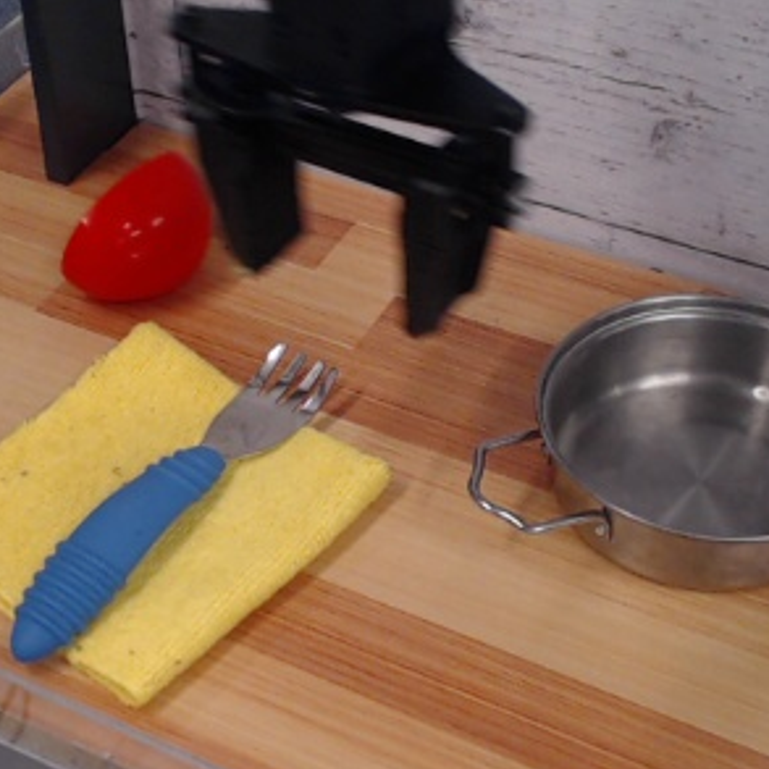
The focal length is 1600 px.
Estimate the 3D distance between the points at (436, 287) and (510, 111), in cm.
5.0
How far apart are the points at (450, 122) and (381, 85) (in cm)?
2.2
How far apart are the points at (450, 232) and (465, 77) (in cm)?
3.7
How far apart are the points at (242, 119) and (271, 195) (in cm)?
3.1
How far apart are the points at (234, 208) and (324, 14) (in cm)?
7.2
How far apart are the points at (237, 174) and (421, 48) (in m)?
0.060
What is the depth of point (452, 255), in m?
0.394
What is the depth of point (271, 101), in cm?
41.5
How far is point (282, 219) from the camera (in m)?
0.449
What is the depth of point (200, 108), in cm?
40.9
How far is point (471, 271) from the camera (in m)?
0.425
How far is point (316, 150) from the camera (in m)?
0.408
